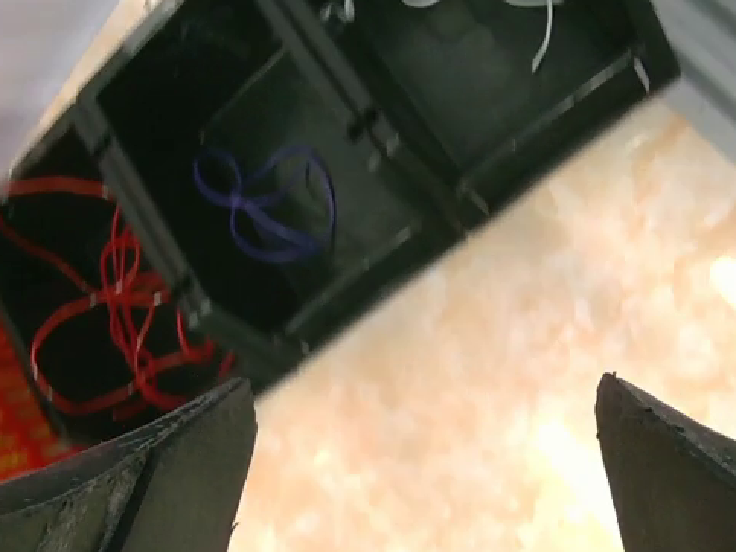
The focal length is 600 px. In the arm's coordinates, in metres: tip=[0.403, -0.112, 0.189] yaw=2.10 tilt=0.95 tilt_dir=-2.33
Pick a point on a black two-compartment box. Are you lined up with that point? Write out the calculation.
Black two-compartment box: at (26, 288)
Where the gripper would land if lowered vertically: (550, 355)
Error right in the image ≈ -0.296 m
Error up in the image ≈ 0.033 m
Image right, in the arm's axes = (cos(yaw), sin(yaw)) = (cos(2.10), sin(2.10)) = (-0.505, 0.863)
Image up, in the arm's axes = (-sin(yaw), cos(yaw)) = (-0.863, -0.505)
Move = error right × image right + error up × image up = -0.296 × (-0.505, 0.863) + 0.033 × (-0.863, -0.505) = (0.121, -0.272) m
Goal = tip + move = (0.403, -0.112) + (0.121, -0.272) = (0.524, -0.384) m
Length of the move = √(0.121² + (-0.272)²) = 0.298 m
Lined up (within 0.02 m)? 0.298 ≥ 0.02, so no
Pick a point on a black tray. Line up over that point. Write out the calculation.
Black tray: at (214, 75)
Where the gripper would land if lowered vertically: (550, 355)
Error right in the image ≈ -0.186 m
Error up in the image ≈ 0.157 m
Image right, in the arm's axes = (cos(yaw), sin(yaw)) = (cos(2.10), sin(2.10)) = (-0.505, 0.863)
Image up, in the arm's axes = (-sin(yaw), cos(yaw)) = (-0.863, -0.505)
Move = error right × image right + error up × image up = -0.186 × (-0.505, 0.863) + 0.157 × (-0.863, -0.505) = (-0.042, -0.240) m
Goal = tip + move = (0.403, -0.112) + (-0.042, -0.240) = (0.361, -0.352) m
Length of the move = √((-0.042)² + (-0.240)²) = 0.244 m
Lined up already (within 0.02 m)? 0.244 ≥ 0.02, so no
